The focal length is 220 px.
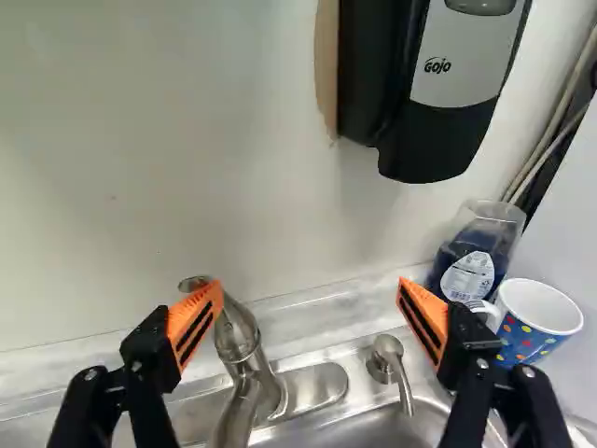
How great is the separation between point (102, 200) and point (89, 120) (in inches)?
3.02

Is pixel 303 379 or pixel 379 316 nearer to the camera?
pixel 303 379

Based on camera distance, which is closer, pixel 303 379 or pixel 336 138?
pixel 336 138

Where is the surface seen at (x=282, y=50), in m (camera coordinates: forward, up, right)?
(0.195, 0.162, -0.023)

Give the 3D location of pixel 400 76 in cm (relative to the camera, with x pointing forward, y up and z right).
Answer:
(15.2, 10.9, 6.5)

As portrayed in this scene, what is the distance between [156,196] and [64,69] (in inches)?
4.65

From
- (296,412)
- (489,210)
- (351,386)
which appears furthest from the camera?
(351,386)

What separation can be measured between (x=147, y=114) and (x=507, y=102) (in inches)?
16.03

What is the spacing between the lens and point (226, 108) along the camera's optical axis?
0.683 feet

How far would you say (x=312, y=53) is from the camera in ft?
0.663

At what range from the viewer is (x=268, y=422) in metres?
0.304

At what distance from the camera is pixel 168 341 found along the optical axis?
0.373 ft

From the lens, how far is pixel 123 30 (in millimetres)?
162

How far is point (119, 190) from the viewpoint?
0.223 meters

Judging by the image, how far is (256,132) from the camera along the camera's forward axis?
0.744 ft

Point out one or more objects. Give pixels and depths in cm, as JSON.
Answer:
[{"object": "faucet", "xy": [239, 338], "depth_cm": 22.4}]

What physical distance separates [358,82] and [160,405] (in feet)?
0.804

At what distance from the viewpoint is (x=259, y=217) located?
0.929 feet
